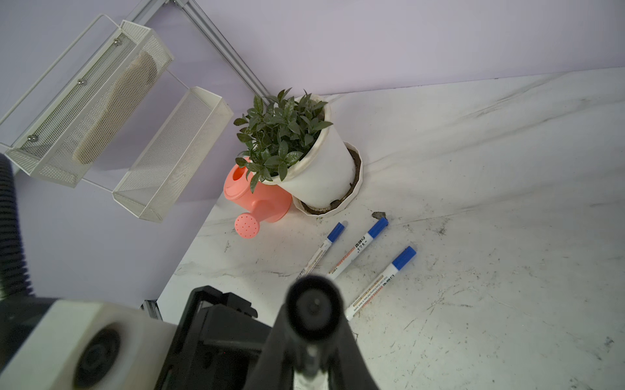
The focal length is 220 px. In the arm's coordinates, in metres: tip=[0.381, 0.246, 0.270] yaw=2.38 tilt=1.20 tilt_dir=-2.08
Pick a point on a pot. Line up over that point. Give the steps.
Pot: at (321, 182)
Going straight down, the gripper lands at: (421, 353)
Offset right in the picture ≈ -0.077 m
Offset up in the picture ≈ 0.215 m
Picture right, in the arm's axes = (cos(yaw), sin(yaw)) = (cos(2.38), sin(2.38)) = (-0.724, 0.690)
Picture up, in the arm's axes = (-sin(yaw), cos(yaw)) = (-0.690, -0.724)
Move = offset right × picture right + offset up × picture up = -0.077 × (-0.724, 0.690) + 0.215 × (-0.690, -0.724) = (-0.093, -0.209) m
Target = tip + move = (0.381, 0.246) + (-0.093, -0.209) = (0.288, 0.037) m
Length of the move = √((-0.093)² + (-0.209)²) = 0.229 m
Lined up to begin with (within 0.02 m)? 0.229 ≥ 0.02, so no
